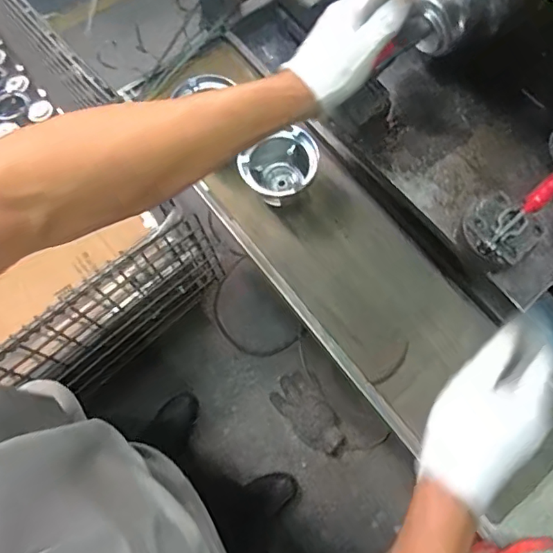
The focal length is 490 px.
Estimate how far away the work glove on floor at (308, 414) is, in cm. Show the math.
Edge pixels: (286, 374), (334, 458)
Physical size ≈ 25.2 cm
Size in the image = √((334 − 286)² + (458 − 374)²) = 97 px
Distance = focal length × physical size / size in the image = 490 × 25.2 / 97 = 127.3 cm
